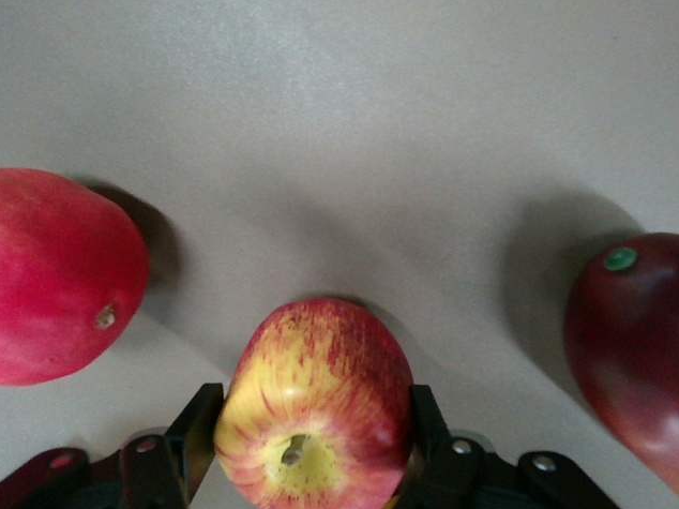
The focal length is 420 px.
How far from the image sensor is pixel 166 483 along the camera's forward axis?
8.9 centimetres

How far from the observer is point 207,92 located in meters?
0.165

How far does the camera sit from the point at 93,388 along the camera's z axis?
8.14 inches

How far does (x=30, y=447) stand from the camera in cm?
22.1

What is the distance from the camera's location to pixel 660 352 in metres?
0.121

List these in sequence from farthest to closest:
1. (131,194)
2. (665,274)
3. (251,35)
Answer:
(131,194)
(251,35)
(665,274)

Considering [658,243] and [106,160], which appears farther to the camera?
[106,160]

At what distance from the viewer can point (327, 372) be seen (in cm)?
12.8

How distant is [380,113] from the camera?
0.160 m

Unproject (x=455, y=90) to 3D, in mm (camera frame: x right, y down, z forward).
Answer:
(44, -62, 156)

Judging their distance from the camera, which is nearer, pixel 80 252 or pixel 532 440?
pixel 80 252

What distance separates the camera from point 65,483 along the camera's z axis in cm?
9.6

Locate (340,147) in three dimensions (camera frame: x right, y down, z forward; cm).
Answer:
(0.0, -4.2, 16.5)

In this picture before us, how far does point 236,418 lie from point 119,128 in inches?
4.99

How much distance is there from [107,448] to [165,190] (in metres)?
0.143

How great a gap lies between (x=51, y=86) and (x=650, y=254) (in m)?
0.231

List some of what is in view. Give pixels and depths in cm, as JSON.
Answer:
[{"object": "apple", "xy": [318, 404], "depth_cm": 12.4}, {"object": "green sticker", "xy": [620, 259], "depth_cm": 13.4}]

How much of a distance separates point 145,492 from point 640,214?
186 mm
